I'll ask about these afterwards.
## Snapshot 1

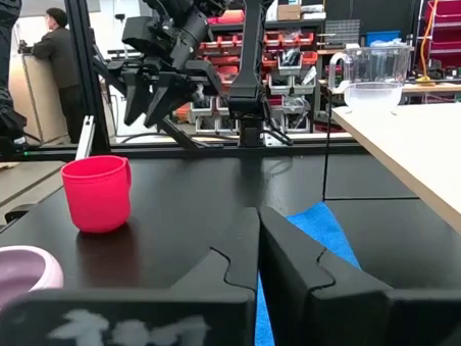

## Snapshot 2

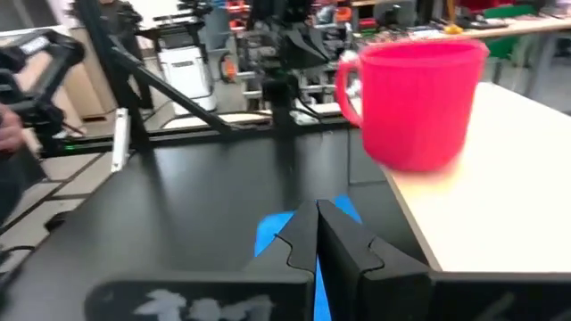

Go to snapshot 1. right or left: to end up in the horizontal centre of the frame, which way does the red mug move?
Right.
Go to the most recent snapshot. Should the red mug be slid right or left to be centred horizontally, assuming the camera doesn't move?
Left.
